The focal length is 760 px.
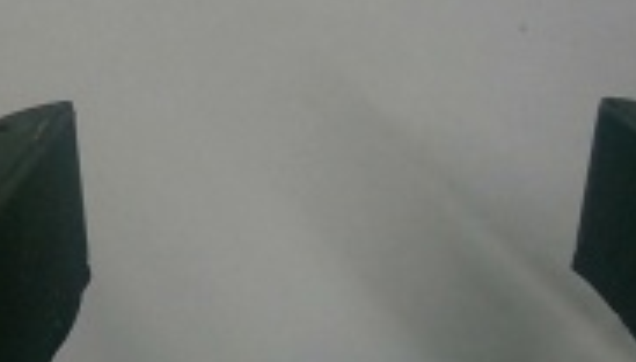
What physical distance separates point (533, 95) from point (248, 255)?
0.07 metres

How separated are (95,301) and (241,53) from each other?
0.213ft

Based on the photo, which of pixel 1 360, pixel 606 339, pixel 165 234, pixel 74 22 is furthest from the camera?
pixel 74 22

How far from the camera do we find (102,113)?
0.18 meters

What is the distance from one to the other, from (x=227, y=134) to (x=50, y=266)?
0.272 feet

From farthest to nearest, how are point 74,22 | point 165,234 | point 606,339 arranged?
point 74,22, point 165,234, point 606,339

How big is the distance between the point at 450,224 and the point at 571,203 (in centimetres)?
2.3

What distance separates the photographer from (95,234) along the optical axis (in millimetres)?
166

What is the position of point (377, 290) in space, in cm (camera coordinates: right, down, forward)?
(1.1, 2.1, 14.7)

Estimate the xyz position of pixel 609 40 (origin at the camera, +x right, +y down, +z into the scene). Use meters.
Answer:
(0.060, -0.029, 0.157)

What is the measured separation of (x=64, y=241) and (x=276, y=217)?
6.9 cm

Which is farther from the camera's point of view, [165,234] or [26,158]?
[165,234]

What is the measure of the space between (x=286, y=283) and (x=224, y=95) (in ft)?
0.16

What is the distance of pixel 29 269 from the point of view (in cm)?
8.3

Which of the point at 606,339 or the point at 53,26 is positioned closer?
the point at 606,339

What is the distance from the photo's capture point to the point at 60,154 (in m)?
0.09

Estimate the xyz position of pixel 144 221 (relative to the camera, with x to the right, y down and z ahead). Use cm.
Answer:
(-3.8, 0.9, 16.4)

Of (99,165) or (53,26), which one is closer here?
(99,165)

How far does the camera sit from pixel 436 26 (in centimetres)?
16.8

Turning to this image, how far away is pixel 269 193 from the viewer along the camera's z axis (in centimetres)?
16.0

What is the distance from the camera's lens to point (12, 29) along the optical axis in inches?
7.69

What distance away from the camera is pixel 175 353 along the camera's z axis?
0.15 meters

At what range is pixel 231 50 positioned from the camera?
0.581 feet
